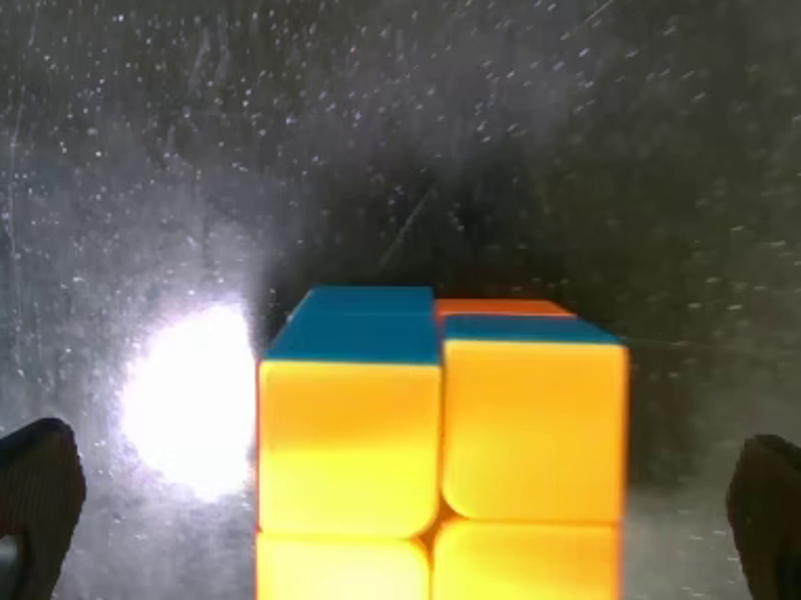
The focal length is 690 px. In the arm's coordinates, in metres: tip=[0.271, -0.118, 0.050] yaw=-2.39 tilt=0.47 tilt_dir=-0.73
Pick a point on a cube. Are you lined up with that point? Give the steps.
Cube: pixel (538, 368)
Where the gripper would land: (408, 440)
Offset right in the picture: about 0.017 m
Offset up in the picture: about 0.013 m
Picture right, in the arm's axes = (cos(yaw), sin(yaw)) = (cos(-2.39), sin(-2.39)) = (-0.731, -0.683)
Picture up, in the arm's axes = (-sin(yaw), cos(yaw)) = (0.683, -0.731)
Move = offset right * picture right + offset up * picture up = 0.017 * (-0.731, -0.683) + 0.013 * (0.683, -0.731) = (-0.004, -0.021) m
Goal = tip + move = (0.271, -0.118) + (-0.004, -0.021) = (0.267, -0.139) m
Distance to move = sqrt((-0.004)^2 + (-0.021)^2) = 0.021 m
Lined up (within 0.02 m)? 0.021 >= 0.02, so no
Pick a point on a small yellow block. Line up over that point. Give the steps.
Small yellow block: pixel (310, 567)
Where the gripper would land: (408, 440)
Offset right in the picture: about -0.013 m
Offset up in the picture: about -0.015 m
Picture right, in the arm's axes = (cos(yaw), sin(yaw)) = (cos(-2.39), sin(-2.39)) = (-0.731, -0.683)
Picture up, in the arm's axes = (-sin(yaw), cos(yaw)) = (0.683, -0.731)
Move = offset right * picture right + offset up * picture up = -0.013 * (-0.731, -0.683) + (-0.015) * (0.683, -0.731) = (-0.001, 0.020) m
Goal = tip + move = (0.271, -0.118) + (-0.001, 0.020) = (0.270, -0.098) m
Distance to move = sqrt((-0.001)^2 + 0.020^2) = 0.02002 m
Lined up to begin with (within 0.02 m)? 0.02002 >= 0.02, so no
